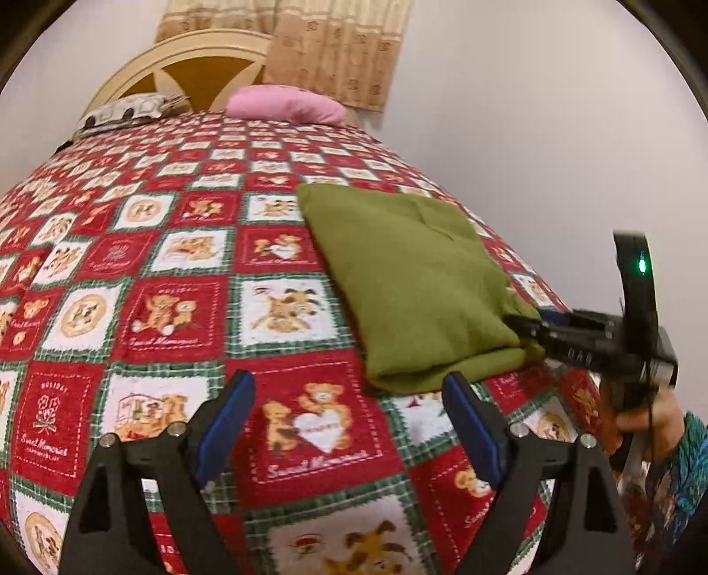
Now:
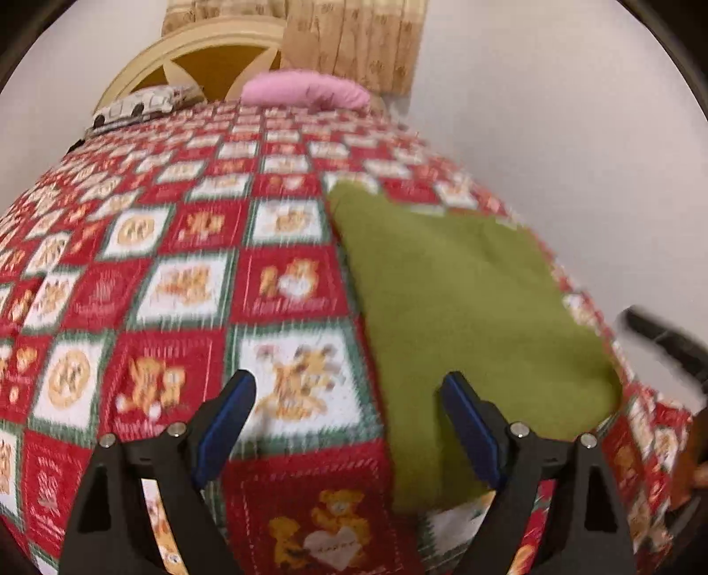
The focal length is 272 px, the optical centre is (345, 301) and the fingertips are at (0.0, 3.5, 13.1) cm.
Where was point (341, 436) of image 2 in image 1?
[323, 344]
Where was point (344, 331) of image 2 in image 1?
[322, 281]
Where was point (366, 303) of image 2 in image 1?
[332, 265]
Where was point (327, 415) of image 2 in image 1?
[311, 331]
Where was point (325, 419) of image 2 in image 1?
[309, 333]
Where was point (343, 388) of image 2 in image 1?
[322, 315]
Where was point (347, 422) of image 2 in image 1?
[326, 336]
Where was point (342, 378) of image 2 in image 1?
[321, 309]
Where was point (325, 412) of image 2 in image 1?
[309, 329]
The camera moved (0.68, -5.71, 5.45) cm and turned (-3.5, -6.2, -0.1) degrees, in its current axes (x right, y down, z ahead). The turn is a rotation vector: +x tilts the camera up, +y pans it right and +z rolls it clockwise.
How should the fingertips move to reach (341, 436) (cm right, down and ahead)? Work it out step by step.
In image 1: (323, 344)
Lens distortion: too large to triangulate
Estimated depth ≈ 14.0 cm
Right of the camera ≈ -0.2 cm
Down from the camera ≈ 7.6 cm
Offset = (right, down, depth) - fingertips = (-0.2, 7.6, 14.0) - (0.0, 3.5, 13.1) = (-0.2, 4.1, 0.9) cm
Is that point where the fingertips would close? no
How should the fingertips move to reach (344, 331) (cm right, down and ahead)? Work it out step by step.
In image 1: (322, 281)
Lens distortion: small
With the camera's turn undone = (322, 281) rotated by (3.5, 6.2, 0.1) degrees = (351, 264)
Parallax in y = 264 - 331 = -67 px
Pixels from centre = 264 - 301 = -37 px
Depth = (focal length × move down - pixels from centre × move ahead) / parallax = (272 × (-5.71) - (-37) × 5.45) / (-67) = (-1553.12 - (-201.65)) / (-67) = -1351.47 / (-67) = 20.2 cm
Right of the camera = (x - centre x) × depth / focal length = (344 - 345) × 20.2 / 272 = -0.1 cm
Down from the camera = (y - centre y) × depth / focal length = (331 - 301) × 20.2 / 272 = 2.2 cm
Offset = (right, down, depth) - fingertips = (-0.1, 2.2, 20.2) - (0.0, 3.5, 13.1) = (-0.1, -1.3, 7.1) cm
Is that point where the fingertips would close? no
